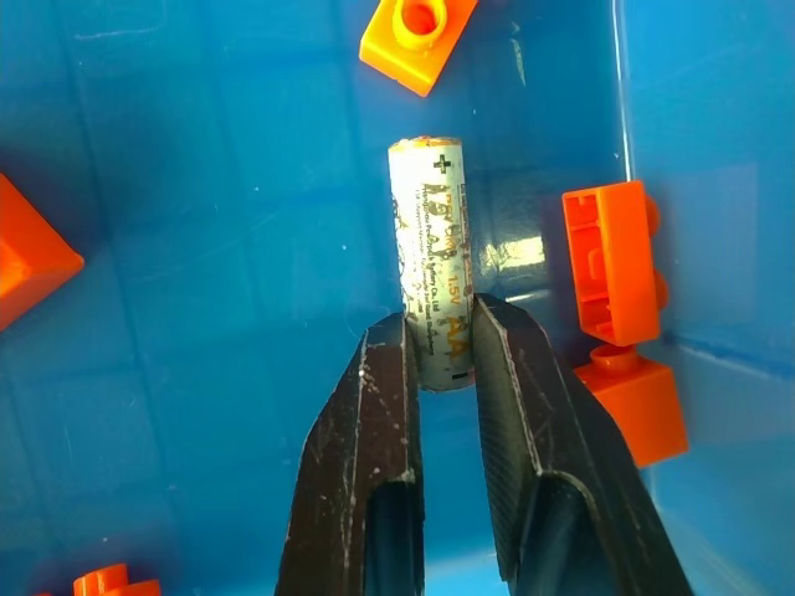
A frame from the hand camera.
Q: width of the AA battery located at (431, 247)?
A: 14 mm
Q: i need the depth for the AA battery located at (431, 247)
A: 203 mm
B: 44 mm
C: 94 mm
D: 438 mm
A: C: 94 mm
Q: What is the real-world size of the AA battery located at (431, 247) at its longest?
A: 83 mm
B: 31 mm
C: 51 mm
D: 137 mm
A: C: 51 mm
